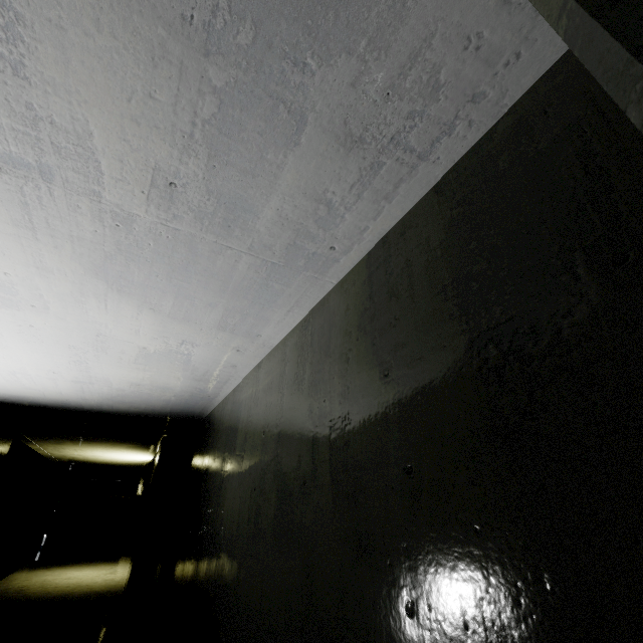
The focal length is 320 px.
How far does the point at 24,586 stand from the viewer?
28.5ft

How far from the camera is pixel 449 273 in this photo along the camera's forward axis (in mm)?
1495

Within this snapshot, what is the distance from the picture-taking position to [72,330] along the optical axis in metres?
3.34

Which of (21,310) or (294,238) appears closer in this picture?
(294,238)

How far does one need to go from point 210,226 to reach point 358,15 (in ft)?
4.40

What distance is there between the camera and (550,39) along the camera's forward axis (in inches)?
48.7

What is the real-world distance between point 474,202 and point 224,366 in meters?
3.50

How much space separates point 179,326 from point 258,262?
1.38 meters

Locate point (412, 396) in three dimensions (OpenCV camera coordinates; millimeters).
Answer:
(426, 351, 1507)

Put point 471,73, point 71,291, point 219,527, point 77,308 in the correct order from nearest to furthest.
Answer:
point 471,73 → point 71,291 → point 77,308 → point 219,527

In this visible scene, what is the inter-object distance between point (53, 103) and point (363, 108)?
4.60 ft

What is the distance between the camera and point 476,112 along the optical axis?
1.46 m

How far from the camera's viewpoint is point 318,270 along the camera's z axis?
96.7 inches

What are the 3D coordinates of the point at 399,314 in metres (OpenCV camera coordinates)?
(0.42, -0.04, 1.75)

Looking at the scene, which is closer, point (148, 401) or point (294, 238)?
point (294, 238)

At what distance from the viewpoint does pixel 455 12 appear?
1173 millimetres

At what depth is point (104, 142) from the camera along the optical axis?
161 cm

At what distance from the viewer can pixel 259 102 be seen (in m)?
1.44

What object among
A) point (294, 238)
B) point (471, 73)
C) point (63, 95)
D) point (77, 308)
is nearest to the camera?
point (471, 73)

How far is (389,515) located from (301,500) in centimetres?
91

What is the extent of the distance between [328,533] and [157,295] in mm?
2251

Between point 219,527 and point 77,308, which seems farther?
point 219,527

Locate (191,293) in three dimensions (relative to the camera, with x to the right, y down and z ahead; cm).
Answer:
(-111, -24, 275)
